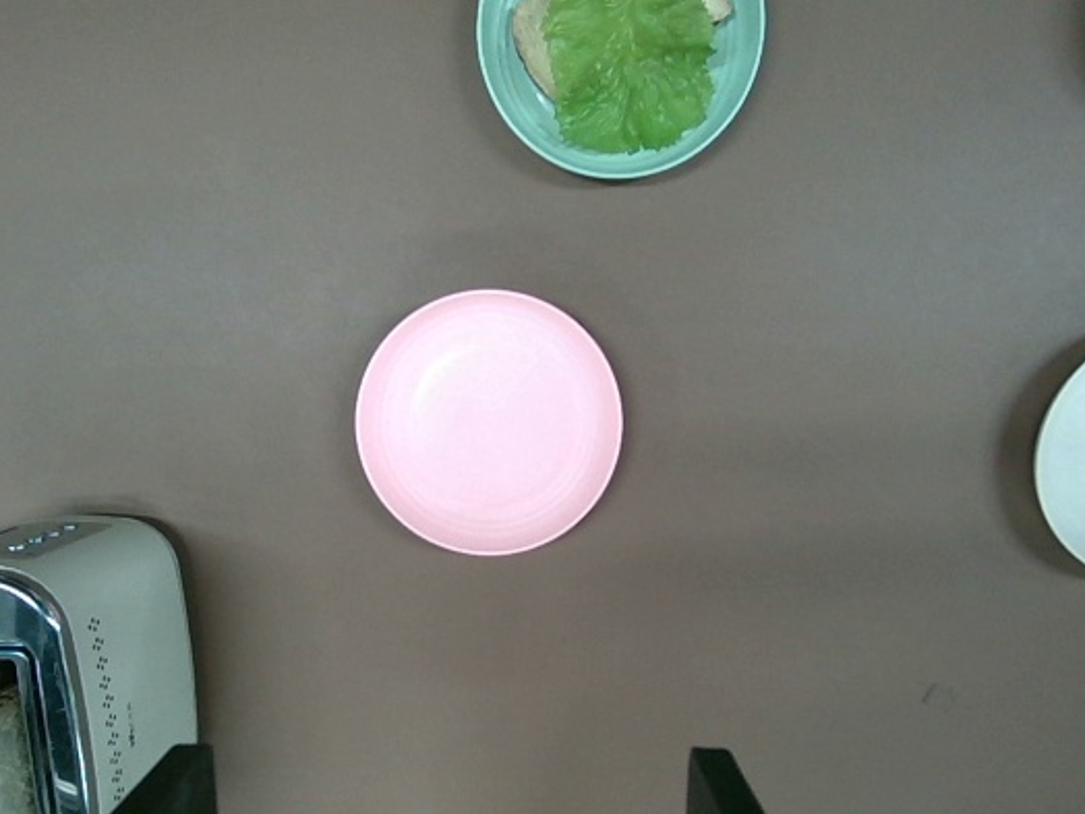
(1) The plate at pixel (487, 400) — depth?
[A] 0.618 m
[B] 0.441 m
[C] 0.867 m
Solution: [A] 0.618 m
(2) Tell me the width of the plate at pixel (487, 400) in the real world.
[A] 0.201 m
[B] 0.097 m
Solution: [A] 0.201 m
